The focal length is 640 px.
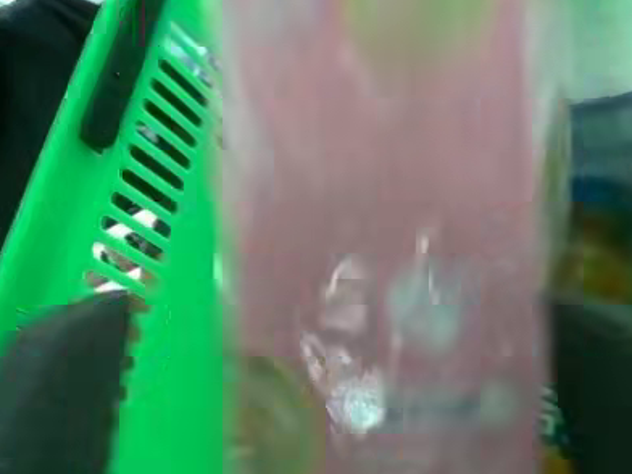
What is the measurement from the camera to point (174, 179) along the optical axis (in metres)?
0.33

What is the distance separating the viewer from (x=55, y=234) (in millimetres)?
269

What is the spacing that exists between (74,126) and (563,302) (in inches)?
10.06

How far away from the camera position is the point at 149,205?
0.31 meters

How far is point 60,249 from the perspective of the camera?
0.27 m

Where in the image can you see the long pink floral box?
[387,297]

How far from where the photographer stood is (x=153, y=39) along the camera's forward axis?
33.9 centimetres

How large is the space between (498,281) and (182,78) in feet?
0.98

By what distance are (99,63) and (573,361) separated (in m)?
0.28

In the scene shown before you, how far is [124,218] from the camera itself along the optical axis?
298mm

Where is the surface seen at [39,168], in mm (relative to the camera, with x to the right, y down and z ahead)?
(-123, -30, 277)

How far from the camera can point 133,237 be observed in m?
0.31

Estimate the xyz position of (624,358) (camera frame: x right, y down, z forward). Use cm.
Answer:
(3.8, 1.5, 7.9)

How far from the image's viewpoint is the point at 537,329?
0.285ft
